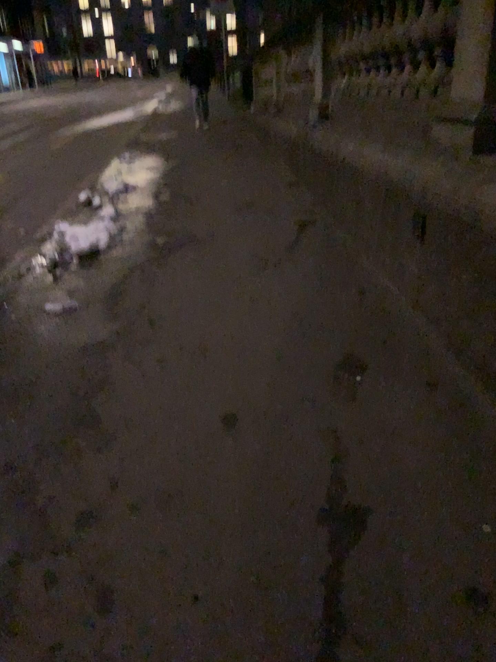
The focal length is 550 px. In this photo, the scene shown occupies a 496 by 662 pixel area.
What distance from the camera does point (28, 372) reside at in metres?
2.60

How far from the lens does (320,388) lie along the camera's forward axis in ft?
7.53

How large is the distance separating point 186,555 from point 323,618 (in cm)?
43

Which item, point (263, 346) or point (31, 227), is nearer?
point (263, 346)

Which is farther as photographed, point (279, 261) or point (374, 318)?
point (279, 261)

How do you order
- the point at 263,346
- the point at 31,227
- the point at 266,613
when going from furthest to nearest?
the point at 31,227 > the point at 263,346 > the point at 266,613

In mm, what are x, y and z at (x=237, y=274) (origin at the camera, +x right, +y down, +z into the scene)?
(-59, -315, 3482)

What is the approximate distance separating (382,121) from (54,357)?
2485 mm

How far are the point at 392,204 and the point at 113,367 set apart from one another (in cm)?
166

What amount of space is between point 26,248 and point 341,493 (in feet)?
10.6

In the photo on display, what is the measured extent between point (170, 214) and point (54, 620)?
3589mm

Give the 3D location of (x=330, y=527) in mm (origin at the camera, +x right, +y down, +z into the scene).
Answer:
(248, 603, 1624)

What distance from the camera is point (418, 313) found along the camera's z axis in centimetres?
269

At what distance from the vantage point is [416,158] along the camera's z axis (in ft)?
9.06

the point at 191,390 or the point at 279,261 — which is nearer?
the point at 191,390

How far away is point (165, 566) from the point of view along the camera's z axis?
155 centimetres

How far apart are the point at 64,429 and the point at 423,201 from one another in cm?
184

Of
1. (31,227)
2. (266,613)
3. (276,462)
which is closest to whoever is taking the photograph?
(266,613)

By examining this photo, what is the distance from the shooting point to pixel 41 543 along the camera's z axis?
1.66 metres

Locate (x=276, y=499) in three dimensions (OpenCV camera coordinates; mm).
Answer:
(94, 557, 1741)

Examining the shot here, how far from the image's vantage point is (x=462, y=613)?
1.36 m

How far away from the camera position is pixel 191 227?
169 inches

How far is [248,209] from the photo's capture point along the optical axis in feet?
14.9
